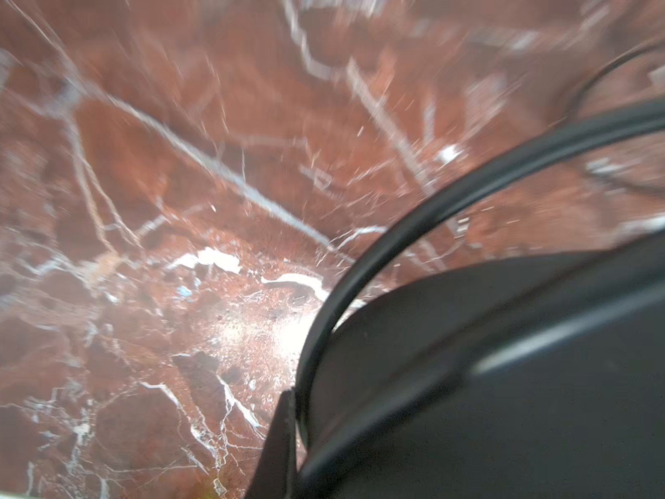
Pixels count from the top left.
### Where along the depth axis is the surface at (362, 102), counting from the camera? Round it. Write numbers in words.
Twenty centimetres

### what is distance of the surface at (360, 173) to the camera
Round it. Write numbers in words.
Twenty-one centimetres

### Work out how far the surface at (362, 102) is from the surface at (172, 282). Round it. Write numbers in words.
Nineteen centimetres

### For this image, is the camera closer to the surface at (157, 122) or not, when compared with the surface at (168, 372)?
Yes

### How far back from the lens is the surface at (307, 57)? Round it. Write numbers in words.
Nineteen centimetres

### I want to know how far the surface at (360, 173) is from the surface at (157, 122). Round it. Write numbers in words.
Fifteen centimetres

